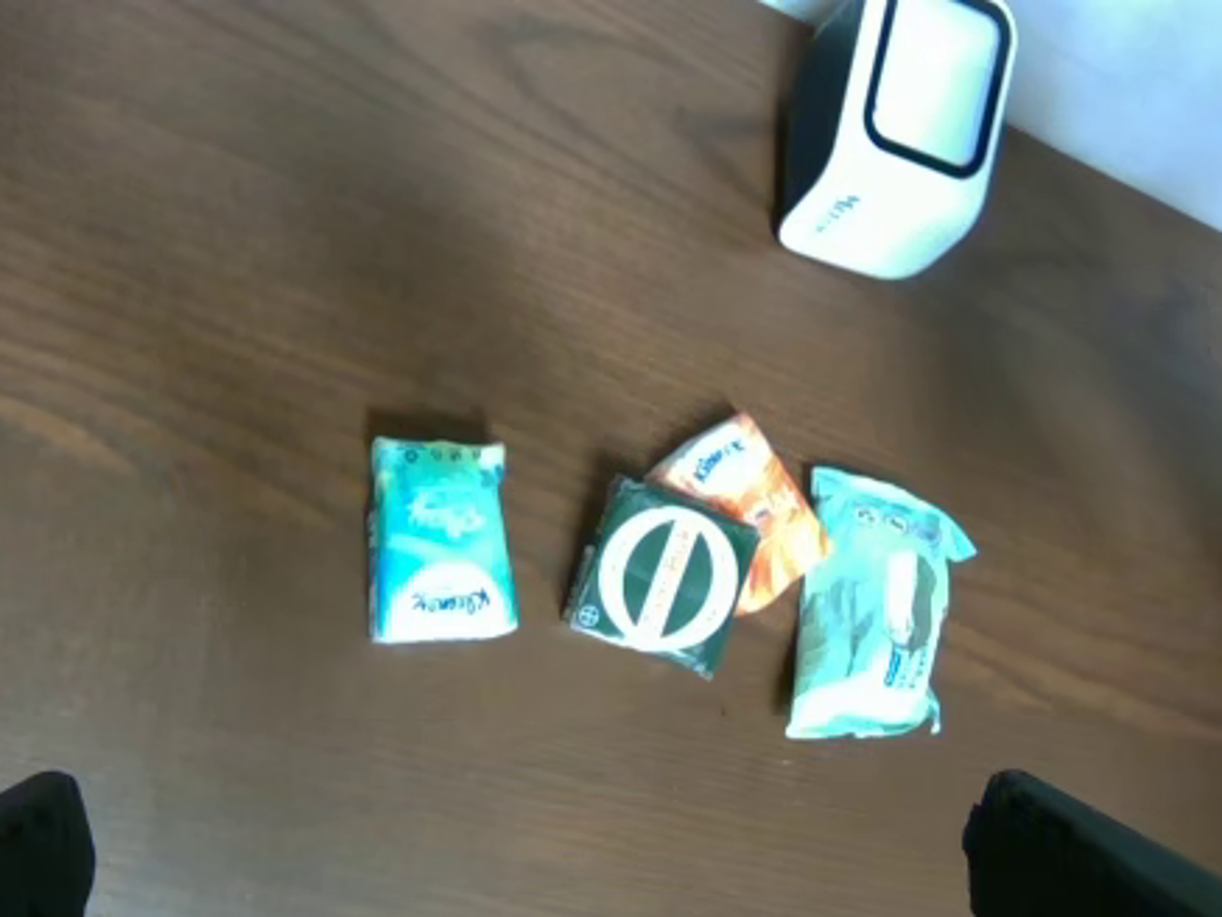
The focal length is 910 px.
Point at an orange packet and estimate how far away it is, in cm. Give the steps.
Location: (722, 471)
Endpoints: (696, 439), (790, 585)
Apparent size = sqrt((790 - 696)^2 + (585 - 439)^2) = 174 px
Real size: about 7.4 cm
Depth = focal length * real size / apparent size = 910 * 7.4 / 174 = 38.7 cm
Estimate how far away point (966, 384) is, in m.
0.489
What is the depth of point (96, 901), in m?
0.298
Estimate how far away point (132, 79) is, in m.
0.365
